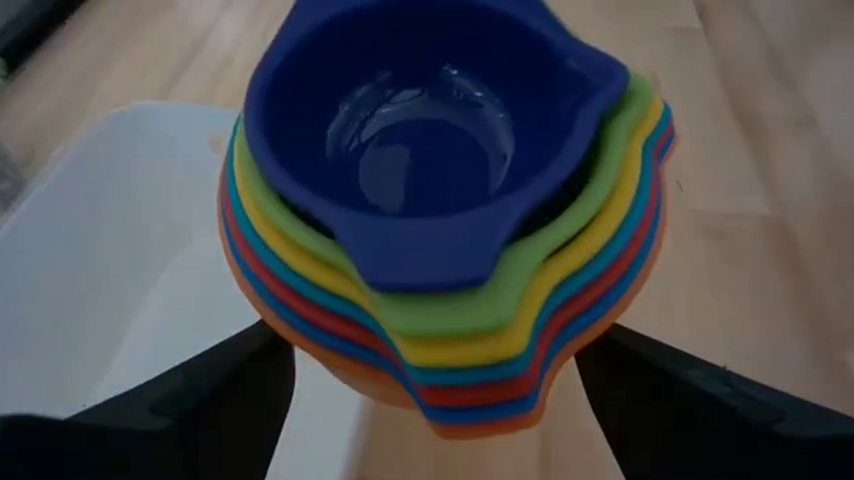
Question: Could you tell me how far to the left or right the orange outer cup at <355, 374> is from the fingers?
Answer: Looks like 1.8 cm to the left.

